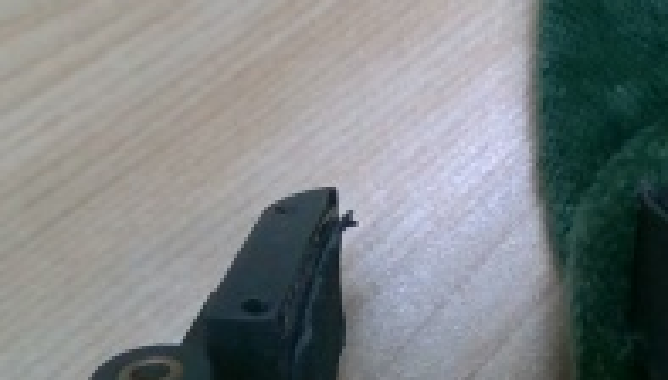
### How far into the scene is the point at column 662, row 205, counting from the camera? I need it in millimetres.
84 mm, roughly.

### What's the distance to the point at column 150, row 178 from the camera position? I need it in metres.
That's 0.128 m.

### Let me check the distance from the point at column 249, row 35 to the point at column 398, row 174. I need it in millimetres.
Roughly 38 mm.

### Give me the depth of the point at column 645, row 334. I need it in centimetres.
I'd say 8.6 cm.

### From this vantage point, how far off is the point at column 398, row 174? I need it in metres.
Depth: 0.125 m.

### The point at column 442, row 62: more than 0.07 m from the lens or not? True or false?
true

